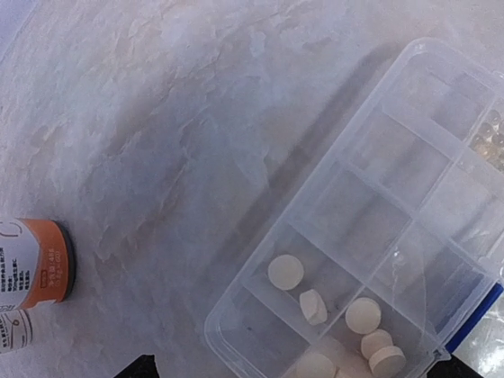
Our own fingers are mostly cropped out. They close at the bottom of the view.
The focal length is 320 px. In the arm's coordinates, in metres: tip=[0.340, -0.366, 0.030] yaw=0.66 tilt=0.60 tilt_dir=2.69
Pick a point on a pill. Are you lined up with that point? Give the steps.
Pill: pixel (363, 314)
Going straight down, the gripper lands at: (308, 352)
Gap right in the image: about 0.021 m
Gap up in the image: about 0.016 m
Image right, in the arm's axes = (cos(yaw), sin(yaw)) = (cos(0.66), sin(0.66)) = (0.790, 0.613)
Image up, in the arm's axes = (-sin(yaw), cos(yaw)) = (-0.613, 0.790)
Move = gap right * image right + gap up * image up = 0.021 * (0.790, 0.613) + 0.016 * (-0.613, 0.790) = (0.007, 0.026) m
Target = tip + move = (0.340, -0.366) + (0.007, 0.026) = (0.347, -0.340) m
Length of the move = sqrt(0.007^2 + 0.026^2) = 0.027 m
Lined up (within 0.02 m)? 0.027 >= 0.02, so no
